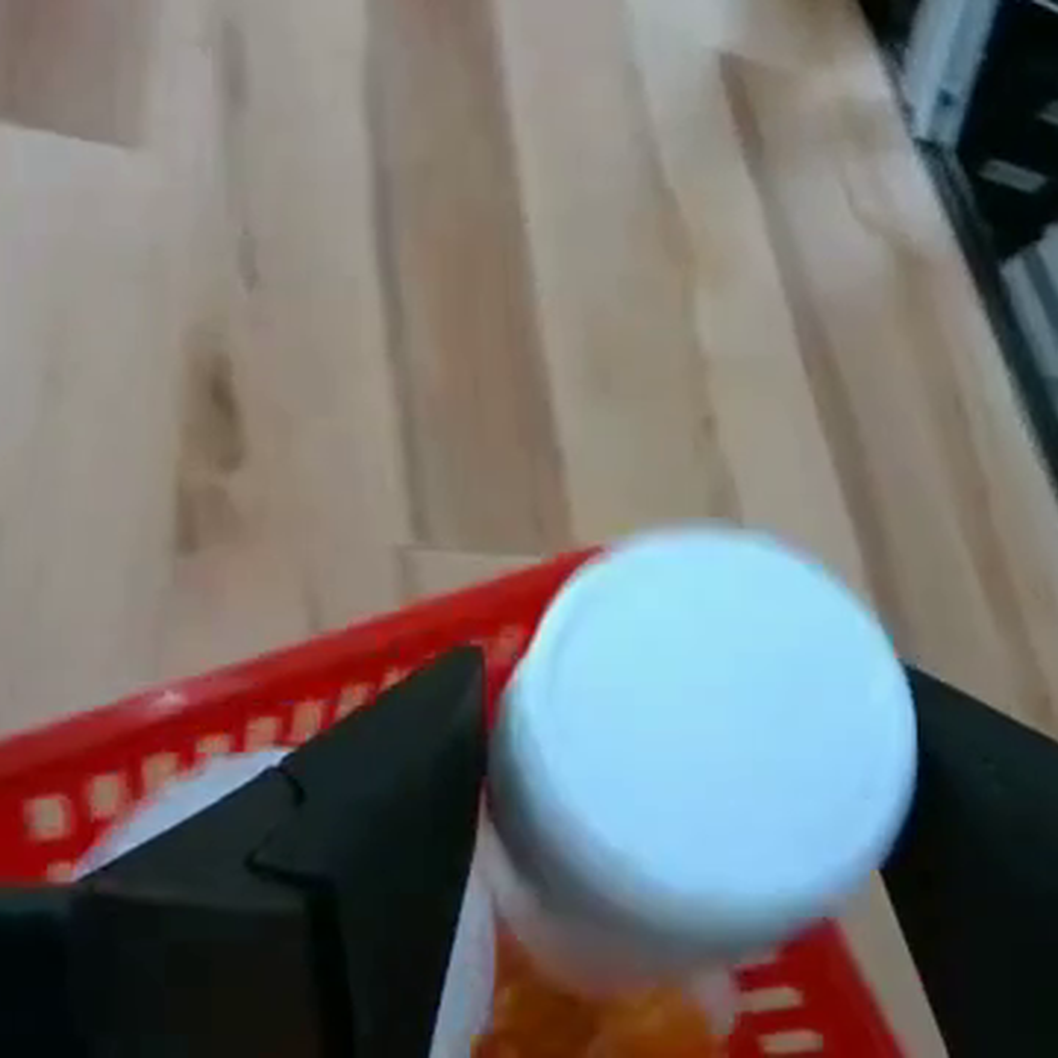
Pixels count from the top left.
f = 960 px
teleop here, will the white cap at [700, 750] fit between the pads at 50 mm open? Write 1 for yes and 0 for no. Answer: 1
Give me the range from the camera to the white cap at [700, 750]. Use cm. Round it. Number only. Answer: 8
